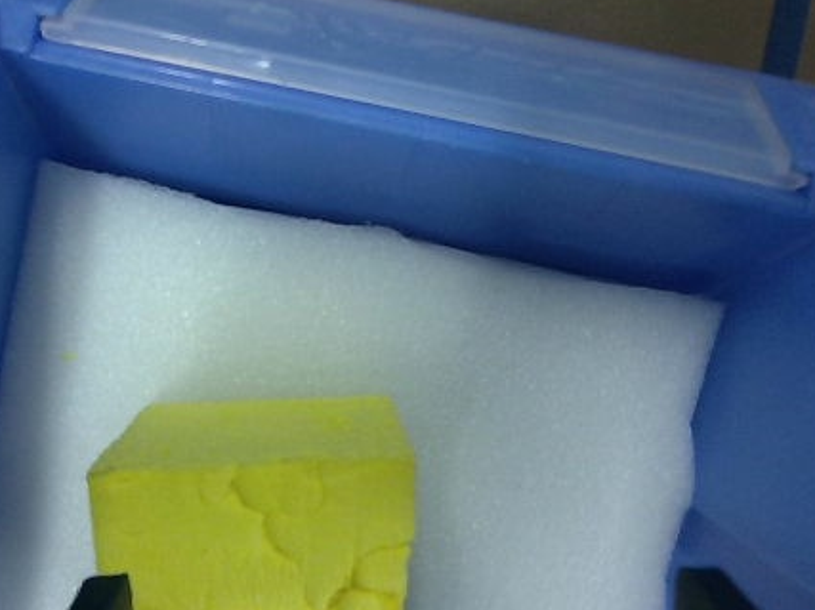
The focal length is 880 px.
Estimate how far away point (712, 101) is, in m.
0.186
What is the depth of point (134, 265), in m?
0.210
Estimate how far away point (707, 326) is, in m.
0.213
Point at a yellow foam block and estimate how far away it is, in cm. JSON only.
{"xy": [256, 521], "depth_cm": 15.3}
